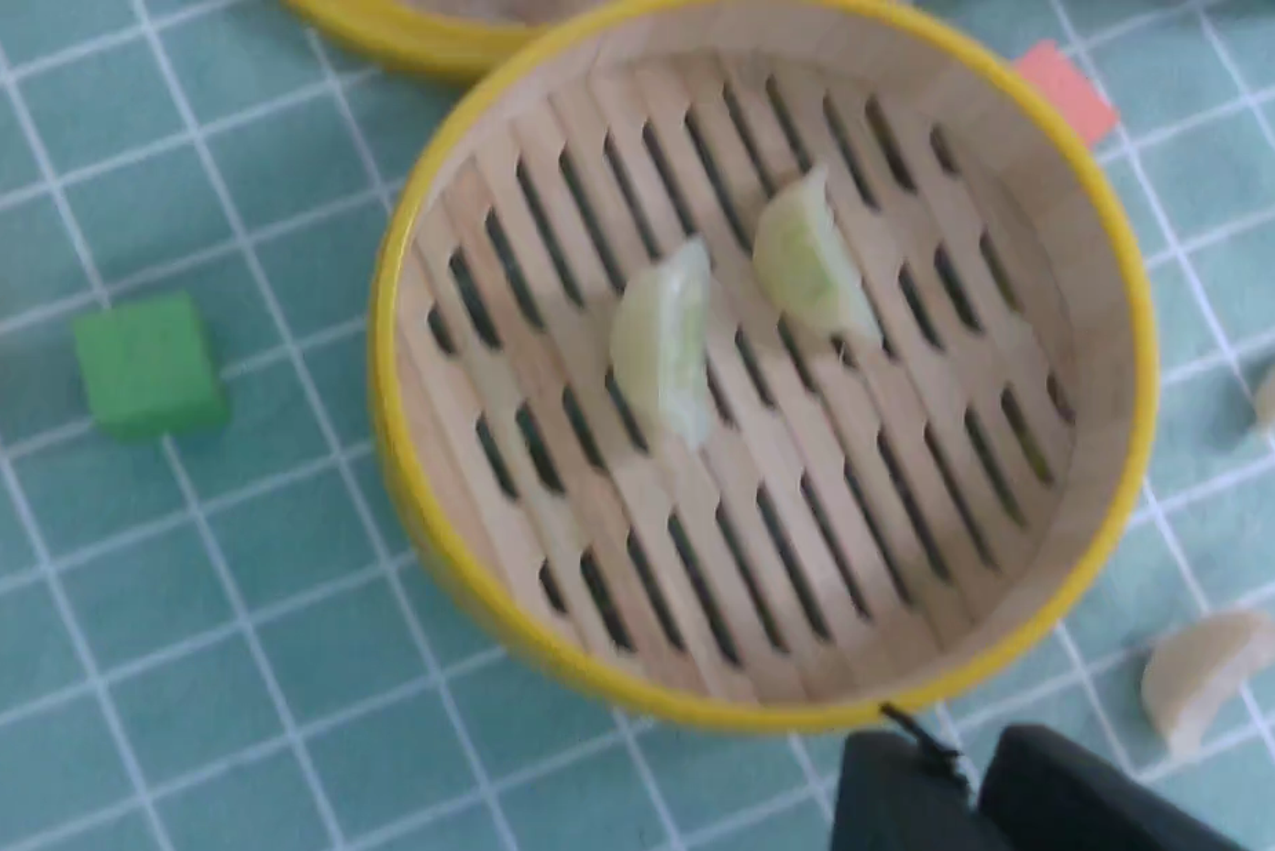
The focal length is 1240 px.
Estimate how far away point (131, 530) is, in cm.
37.7
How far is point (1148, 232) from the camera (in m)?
0.411
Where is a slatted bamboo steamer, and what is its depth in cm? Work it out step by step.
Position in the image: (385, 400)
Opposite edges: (370, 366), (1158, 366)
Apparent size = 1158 - 370 = 788 px
Real size: about 21.4 cm
Distance = focal length * real size / apparent size = 1240 * 21.4 / 788 = 33.7 cm
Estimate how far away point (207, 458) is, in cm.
38.0
